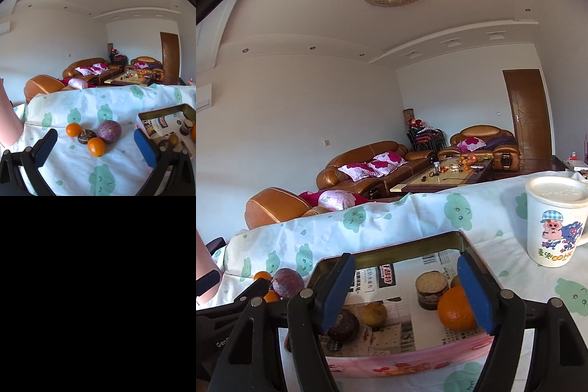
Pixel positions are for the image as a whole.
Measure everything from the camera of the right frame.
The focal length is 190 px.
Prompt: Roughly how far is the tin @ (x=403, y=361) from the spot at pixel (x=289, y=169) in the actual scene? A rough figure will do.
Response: Around 2.7m.

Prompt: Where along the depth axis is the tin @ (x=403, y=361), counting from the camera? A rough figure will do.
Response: Around 0.1m.

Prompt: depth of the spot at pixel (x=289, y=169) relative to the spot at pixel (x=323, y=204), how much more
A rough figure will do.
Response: Around 1.0m.

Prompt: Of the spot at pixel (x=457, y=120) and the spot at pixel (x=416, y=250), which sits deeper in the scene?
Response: The spot at pixel (x=457, y=120).

